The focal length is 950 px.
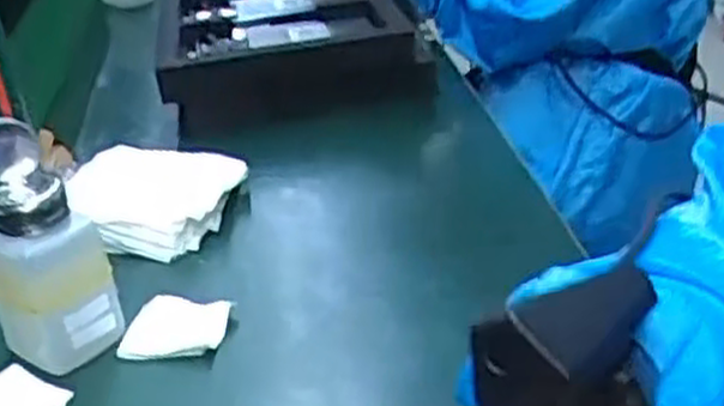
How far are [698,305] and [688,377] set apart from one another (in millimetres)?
30

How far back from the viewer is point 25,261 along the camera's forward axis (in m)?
0.49

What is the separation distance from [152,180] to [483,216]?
0.25 meters

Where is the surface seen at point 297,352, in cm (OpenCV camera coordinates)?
(-3.5, 8.2, 52.2)

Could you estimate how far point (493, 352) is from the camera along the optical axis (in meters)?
0.26

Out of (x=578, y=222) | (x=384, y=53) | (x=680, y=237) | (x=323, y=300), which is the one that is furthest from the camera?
(x=578, y=222)

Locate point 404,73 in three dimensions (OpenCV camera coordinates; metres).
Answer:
(0.038, -0.114, 0.846)

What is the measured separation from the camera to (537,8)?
34.83 inches

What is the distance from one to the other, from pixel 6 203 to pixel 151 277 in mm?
132

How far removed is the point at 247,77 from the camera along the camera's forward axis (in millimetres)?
813

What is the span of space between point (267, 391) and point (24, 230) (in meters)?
0.15

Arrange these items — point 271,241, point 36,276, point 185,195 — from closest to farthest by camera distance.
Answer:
point 36,276
point 271,241
point 185,195

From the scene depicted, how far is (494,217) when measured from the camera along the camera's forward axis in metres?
0.75

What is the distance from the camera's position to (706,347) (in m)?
0.31

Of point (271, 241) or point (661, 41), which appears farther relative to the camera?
point (661, 41)

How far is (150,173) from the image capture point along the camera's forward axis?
0.70 m

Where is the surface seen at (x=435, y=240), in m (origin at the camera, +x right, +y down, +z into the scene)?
(0.052, 0.026, 0.667)

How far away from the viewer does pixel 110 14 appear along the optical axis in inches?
47.28

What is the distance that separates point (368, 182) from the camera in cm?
70.8

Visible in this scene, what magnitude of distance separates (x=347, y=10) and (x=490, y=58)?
5.91 inches

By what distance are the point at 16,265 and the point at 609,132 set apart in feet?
2.13

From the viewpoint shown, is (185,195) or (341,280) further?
(185,195)

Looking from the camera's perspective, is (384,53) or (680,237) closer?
(680,237)
